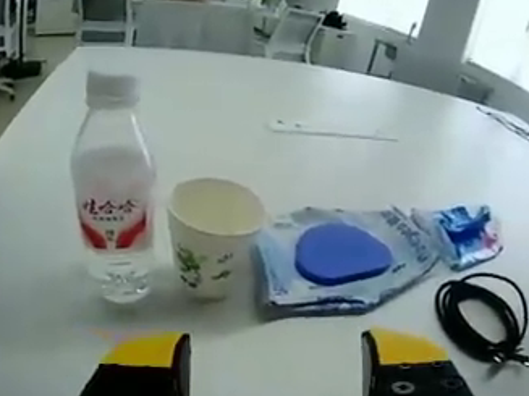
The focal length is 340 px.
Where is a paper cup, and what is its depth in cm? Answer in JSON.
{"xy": [209, 235], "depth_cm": 22.0}
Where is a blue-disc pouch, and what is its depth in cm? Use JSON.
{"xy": [335, 257], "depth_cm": 32.9}
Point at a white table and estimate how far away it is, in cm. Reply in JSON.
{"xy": [431, 149], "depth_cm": 70.8}
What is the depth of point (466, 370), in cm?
24.2
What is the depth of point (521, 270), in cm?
38.9
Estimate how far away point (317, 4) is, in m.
4.779
